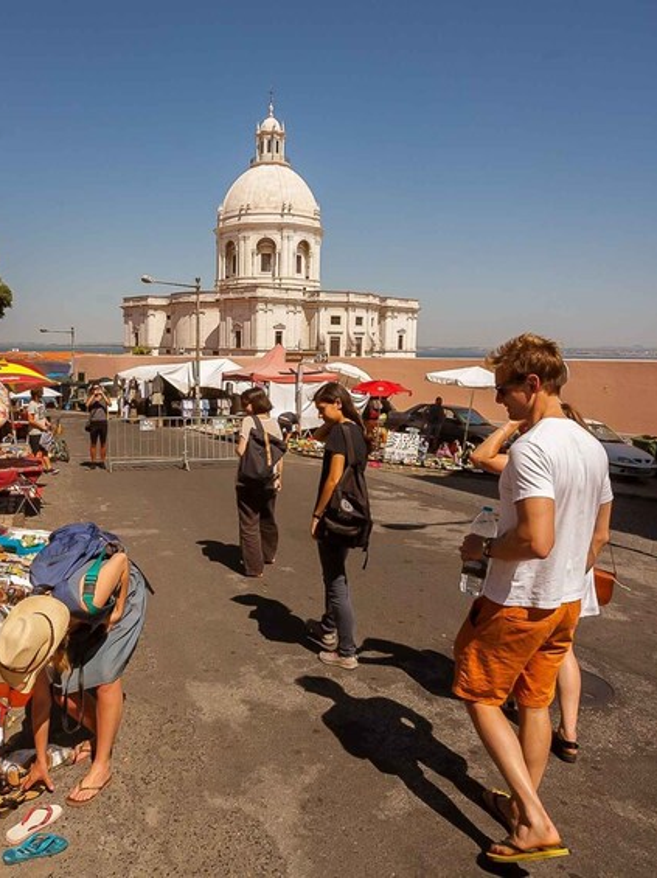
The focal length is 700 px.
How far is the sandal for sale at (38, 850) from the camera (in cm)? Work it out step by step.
Edges: (1, 855), (68, 841)
Actual span ≈ 32.0 cm
Span in pixels = sqrt((68 - 1)^2 + (855 - 841)^2) = 68 px
Distance from the camera = focal length * actual span / span in pixels = 700 * 32.0 / 68 = 329.4 cm
